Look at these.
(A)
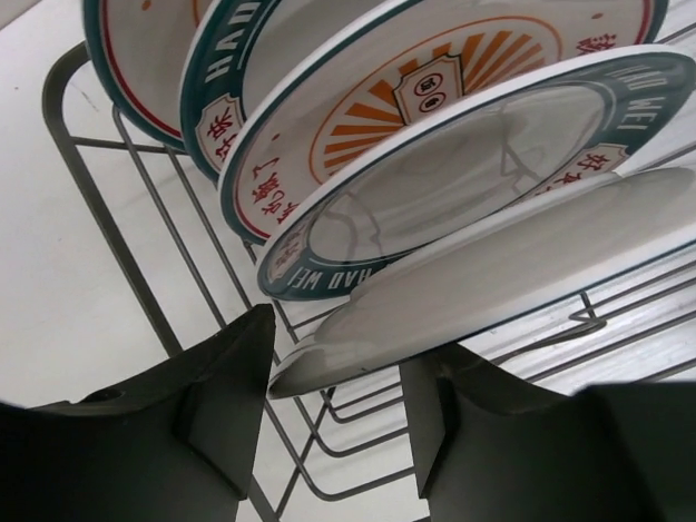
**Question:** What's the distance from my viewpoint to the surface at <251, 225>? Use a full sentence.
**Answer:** The scene depth at the surface at <251, 225> is 179 mm.

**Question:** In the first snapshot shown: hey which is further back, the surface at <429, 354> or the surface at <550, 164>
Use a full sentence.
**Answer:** Of the two, the surface at <429, 354> and the surface at <550, 164>, the farther is the surface at <550, 164>.

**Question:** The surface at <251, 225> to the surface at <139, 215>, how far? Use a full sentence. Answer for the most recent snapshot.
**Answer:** Between the surface at <251, 225> and the surface at <139, 215>, the distance is 163 mm.

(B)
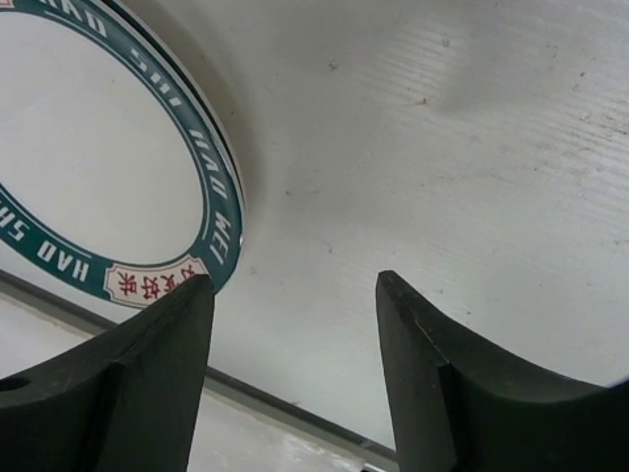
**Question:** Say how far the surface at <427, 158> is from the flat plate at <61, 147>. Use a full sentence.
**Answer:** From the surface at <427, 158> to the flat plate at <61, 147> it is 168 mm.

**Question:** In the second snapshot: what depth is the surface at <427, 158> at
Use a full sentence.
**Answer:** The surface at <427, 158> sits 184 mm from the camera.

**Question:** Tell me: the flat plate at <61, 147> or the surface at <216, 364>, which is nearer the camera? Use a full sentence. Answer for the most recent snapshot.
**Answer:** Of the flat plate at <61, 147> and the surface at <216, 364>, the lower depth value goes to the flat plate at <61, 147>.

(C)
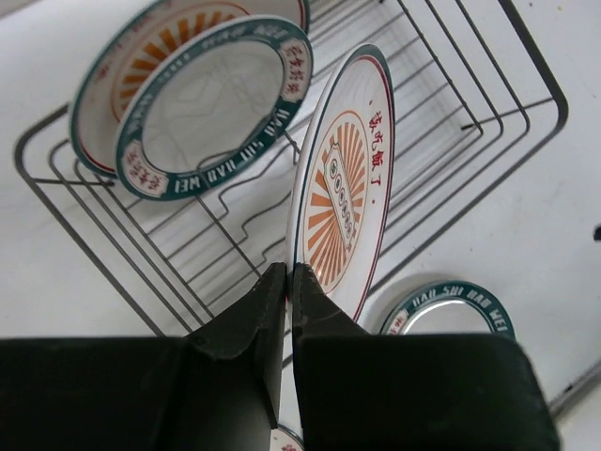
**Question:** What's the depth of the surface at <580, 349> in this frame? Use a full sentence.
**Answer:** The distance between the lens and the surface at <580, 349> is 493 mm.

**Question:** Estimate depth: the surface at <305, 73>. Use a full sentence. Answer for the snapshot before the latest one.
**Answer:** The image puts the surface at <305, 73> at a depth of 178 mm.

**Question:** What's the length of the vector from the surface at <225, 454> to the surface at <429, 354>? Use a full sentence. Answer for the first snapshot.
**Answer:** The straight-line distance between the surface at <225, 454> and the surface at <429, 354> is 50 mm.

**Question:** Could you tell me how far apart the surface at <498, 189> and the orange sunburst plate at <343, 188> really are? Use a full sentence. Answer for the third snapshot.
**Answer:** The direct distance between the surface at <498, 189> and the orange sunburst plate at <343, 188> works out to 336 mm.

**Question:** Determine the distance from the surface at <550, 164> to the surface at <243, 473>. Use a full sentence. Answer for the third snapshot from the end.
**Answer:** The surface at <243, 473> lies at a distance from the surface at <550, 164> of about 170 mm.

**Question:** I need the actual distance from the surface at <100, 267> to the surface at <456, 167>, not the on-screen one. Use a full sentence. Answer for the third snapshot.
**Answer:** The surface at <100, 267> and the surface at <456, 167> sit about 414 mm from each other.

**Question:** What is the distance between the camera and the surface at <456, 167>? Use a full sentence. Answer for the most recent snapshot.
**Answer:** Looking through the camera, the surface at <456, 167> is about 446 mm away.

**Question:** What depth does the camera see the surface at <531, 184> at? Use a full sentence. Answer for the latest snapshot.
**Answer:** The camera sees the surface at <531, 184> at a depth of 469 mm.

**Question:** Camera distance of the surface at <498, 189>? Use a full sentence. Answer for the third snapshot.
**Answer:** The depth of the surface at <498, 189> is 459 mm.

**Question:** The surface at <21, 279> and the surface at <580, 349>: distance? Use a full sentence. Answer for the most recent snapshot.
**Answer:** Measured point to point, the surface at <21, 279> and the surface at <580, 349> are 675 mm apart.

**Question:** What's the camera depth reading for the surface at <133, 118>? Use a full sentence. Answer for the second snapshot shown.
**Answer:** Seen from the camera, the surface at <133, 118> lies at a depth of 212 mm.

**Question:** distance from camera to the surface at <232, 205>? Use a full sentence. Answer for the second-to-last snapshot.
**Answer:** The surface at <232, 205> is at a depth of 203 mm.

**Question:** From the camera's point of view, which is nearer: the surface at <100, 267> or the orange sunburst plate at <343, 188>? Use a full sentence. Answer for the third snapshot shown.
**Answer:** Out of the surface at <100, 267> and the orange sunburst plate at <343, 188>, closest to the camera is the orange sunburst plate at <343, 188>.

